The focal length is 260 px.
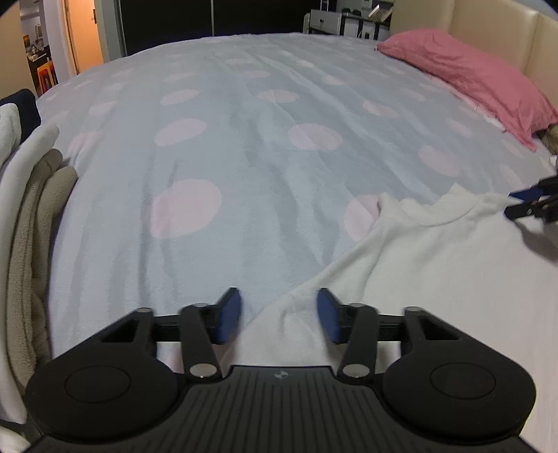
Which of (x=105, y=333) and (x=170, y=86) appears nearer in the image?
(x=105, y=333)

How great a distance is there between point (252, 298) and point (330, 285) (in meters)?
0.053

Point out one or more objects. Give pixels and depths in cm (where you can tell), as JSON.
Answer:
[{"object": "short stand-up collar", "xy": [459, 203], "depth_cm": 23.7}, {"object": "rose-pink pillow", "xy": [470, 76], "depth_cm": 53.5}, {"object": "cream padded headboard", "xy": [505, 31]}]

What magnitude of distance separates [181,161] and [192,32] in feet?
6.930

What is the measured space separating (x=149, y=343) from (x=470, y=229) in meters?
0.282

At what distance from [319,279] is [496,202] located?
0.276 meters

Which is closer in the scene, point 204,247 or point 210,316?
point 210,316

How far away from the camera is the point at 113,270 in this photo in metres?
0.169

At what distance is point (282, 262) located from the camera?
0.186 meters

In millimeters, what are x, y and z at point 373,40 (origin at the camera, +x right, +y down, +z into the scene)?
(556, -1135, 1147)

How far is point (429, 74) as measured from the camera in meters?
0.688

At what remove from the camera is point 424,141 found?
33.4 centimetres

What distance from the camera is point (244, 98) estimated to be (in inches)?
15.09

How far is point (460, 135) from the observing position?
37.3 centimetres

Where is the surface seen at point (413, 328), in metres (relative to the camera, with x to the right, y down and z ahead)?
(0.047, 0.034, 0.077)

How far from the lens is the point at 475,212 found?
0.749 ft

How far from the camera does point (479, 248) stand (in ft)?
0.655

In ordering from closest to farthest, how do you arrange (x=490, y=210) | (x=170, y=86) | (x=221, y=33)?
(x=490, y=210)
(x=170, y=86)
(x=221, y=33)
